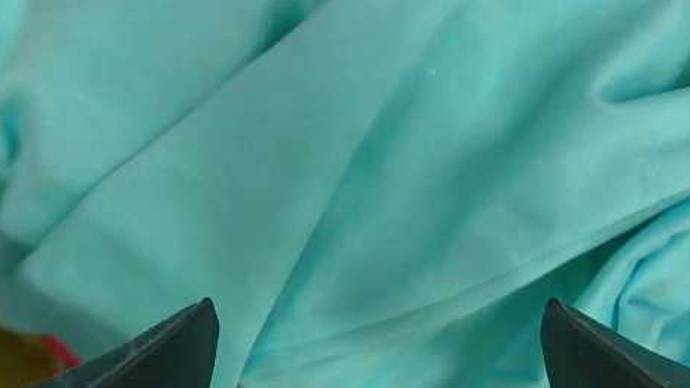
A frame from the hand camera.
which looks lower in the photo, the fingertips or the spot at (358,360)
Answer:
the spot at (358,360)
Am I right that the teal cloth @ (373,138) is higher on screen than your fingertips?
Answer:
yes
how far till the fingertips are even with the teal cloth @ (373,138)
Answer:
0.049 metres
